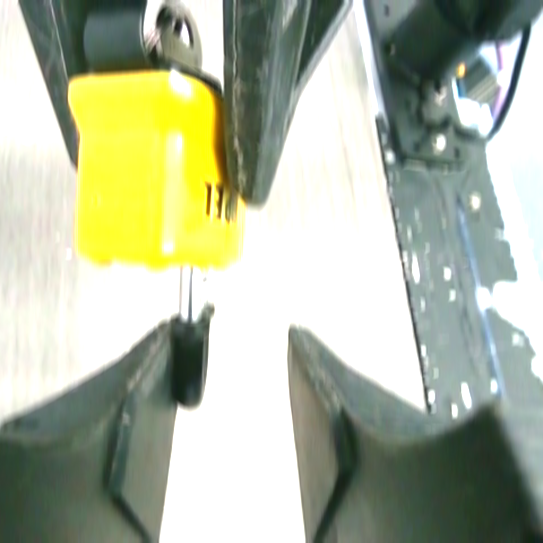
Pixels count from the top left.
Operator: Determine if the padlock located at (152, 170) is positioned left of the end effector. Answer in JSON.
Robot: {"answer": true}
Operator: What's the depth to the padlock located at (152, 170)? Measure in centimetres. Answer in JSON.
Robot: {"answer_cm": 9.1}
